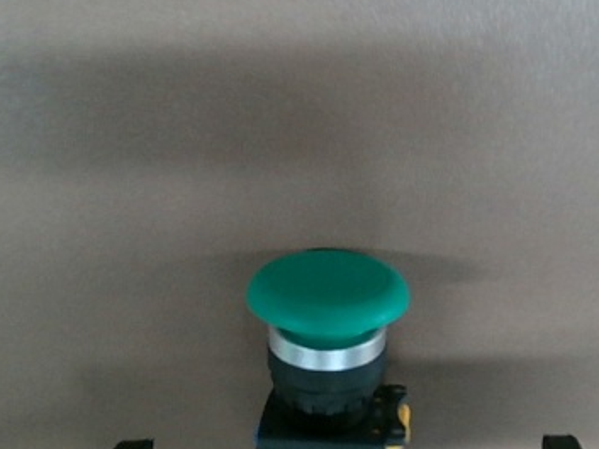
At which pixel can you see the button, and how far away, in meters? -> (x=328, y=385), 0.158 metres
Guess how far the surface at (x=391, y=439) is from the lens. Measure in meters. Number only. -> 0.162
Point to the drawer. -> no drawer visible
